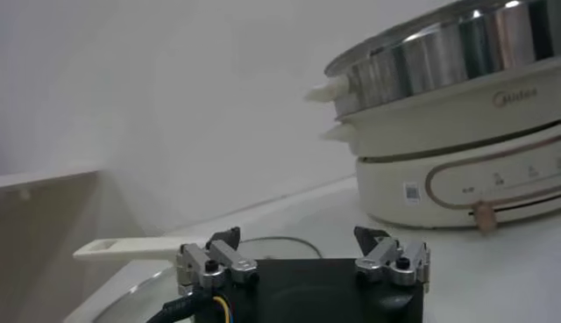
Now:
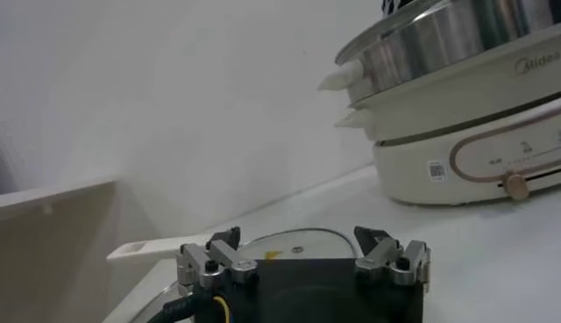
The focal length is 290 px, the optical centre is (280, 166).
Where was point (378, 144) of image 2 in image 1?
[360, 159]
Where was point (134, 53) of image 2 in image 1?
[128, 43]
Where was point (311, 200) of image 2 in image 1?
[293, 207]
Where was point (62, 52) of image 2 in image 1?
[54, 34]
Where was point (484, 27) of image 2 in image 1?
[468, 57]
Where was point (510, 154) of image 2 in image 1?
[483, 183]
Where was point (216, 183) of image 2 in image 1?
[201, 182]
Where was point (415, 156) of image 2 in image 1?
[394, 176]
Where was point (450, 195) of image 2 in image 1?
[424, 218]
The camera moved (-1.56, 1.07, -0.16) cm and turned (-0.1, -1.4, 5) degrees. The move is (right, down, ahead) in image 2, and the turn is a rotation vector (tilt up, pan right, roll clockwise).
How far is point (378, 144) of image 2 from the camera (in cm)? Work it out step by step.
In image 1: (360, 159)
Lens distortion: small
With the camera's turn undone = (360, 159) rotated by (0.1, 1.4, -5) degrees = (367, 151)
Disparity in x = 367 - 378 = -11 px
Pixels from centre = 367 - 280 = 87 px
Depth = (focal length * move right - pixels from centre * move ahead) / disparity = (290 * (-1.56) - 87 * (-0.16)) / (-11) = (-452.4 - (-13.92)) / (-11) = -438.48 / (-11) = 39.9 cm
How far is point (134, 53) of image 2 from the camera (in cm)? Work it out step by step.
In image 1: (128, 43)
Lens distortion: small
With the camera's turn undone = (128, 43) rotated by (0.1, 1.4, -5) degrees = (127, 57)
Disparity in x = 127 - 134 = -7 px, too small to triangulate
Depth by eye ≈ 67.1 cm
